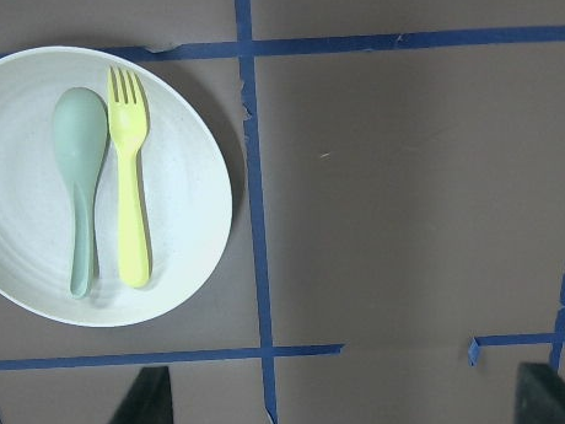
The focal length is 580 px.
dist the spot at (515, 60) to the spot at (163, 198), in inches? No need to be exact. 10 inches
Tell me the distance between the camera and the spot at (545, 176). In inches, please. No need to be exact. 16 inches
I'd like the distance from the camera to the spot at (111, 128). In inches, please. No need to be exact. 15 inches
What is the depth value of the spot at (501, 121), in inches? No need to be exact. 15 inches
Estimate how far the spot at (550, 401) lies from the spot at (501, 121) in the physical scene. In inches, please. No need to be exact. 12 inches
